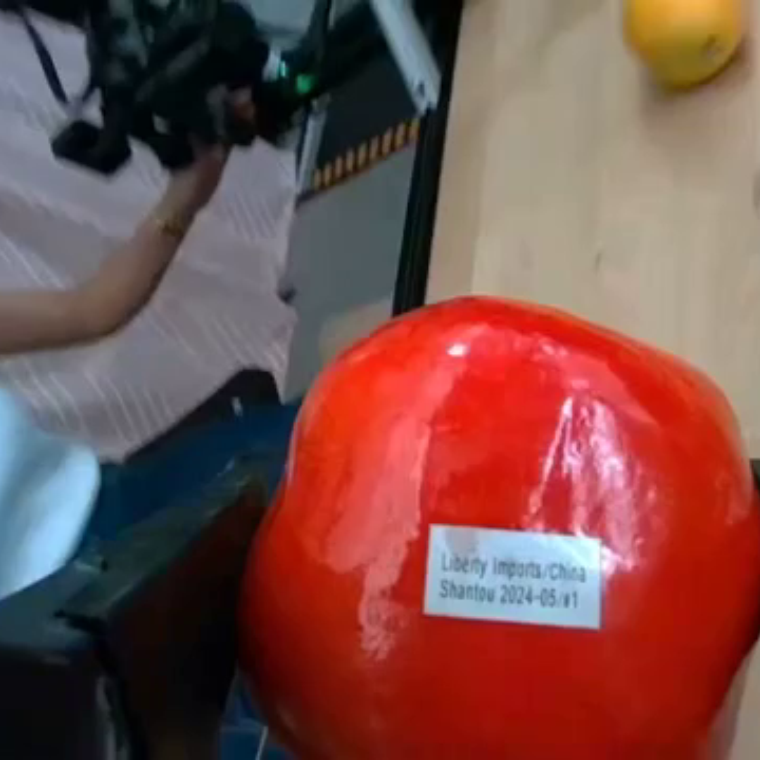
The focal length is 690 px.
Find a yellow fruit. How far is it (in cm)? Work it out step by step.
Pixel: (682, 32)
Edge pixels: (630, 44), (739, 44)
Size in pixels = 739 - 630 = 109 px
Actual size ≈ 5.5 cm
Distance = focal length · actual size / size in pixels = 690 · 5.5 / 109 = 34.8 cm
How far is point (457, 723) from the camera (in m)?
0.072
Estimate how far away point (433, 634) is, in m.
0.074
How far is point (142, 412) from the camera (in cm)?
155.3
